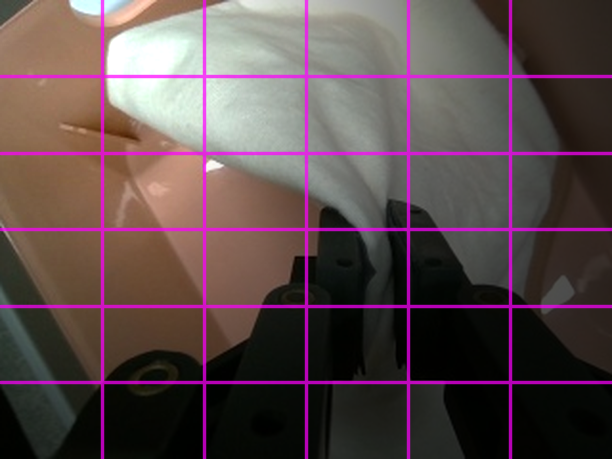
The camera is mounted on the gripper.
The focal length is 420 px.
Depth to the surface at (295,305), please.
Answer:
approx. 72 millimetres
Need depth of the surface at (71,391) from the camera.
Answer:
approx. 125 millimetres
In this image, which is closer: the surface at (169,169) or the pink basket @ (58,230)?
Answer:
the pink basket @ (58,230)
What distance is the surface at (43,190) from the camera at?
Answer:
approx. 157 millimetres
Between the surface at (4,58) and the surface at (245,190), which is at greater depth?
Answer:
the surface at (245,190)
